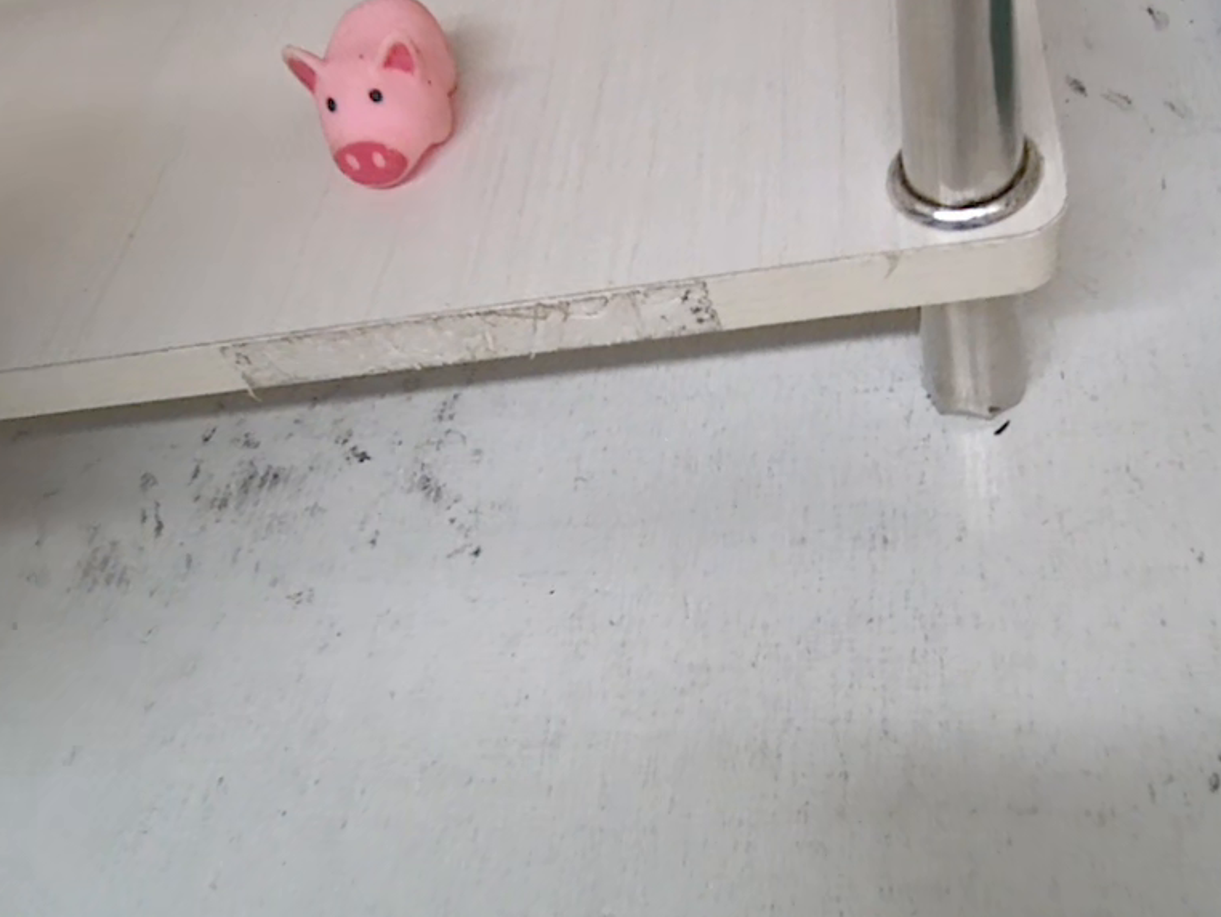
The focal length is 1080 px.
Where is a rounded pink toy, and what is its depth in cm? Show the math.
Pixel: (377, 84)
Opposite edges: (323, 129), (448, 48)
Span in the image = √((448 - 323)² + (129 - 48)²) = 149 px
True span ≈ 3.7 cm
Distance from the camera = focal length · true span / span in the image = 1080 · 3.7 / 149 = 26.8 cm
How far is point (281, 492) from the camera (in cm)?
32.6
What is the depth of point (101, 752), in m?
0.287
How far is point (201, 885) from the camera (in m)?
0.258
